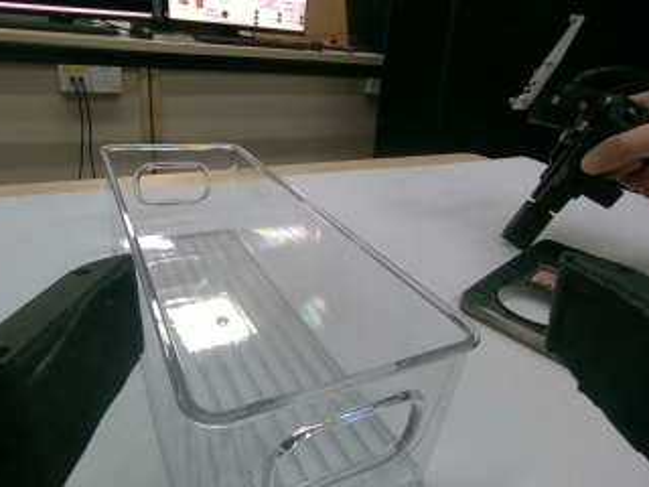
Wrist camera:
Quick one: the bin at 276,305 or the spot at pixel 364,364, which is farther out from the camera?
the bin at 276,305
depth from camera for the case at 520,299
32.0 cm
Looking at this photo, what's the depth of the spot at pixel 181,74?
146.5 cm
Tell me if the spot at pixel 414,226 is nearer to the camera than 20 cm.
no
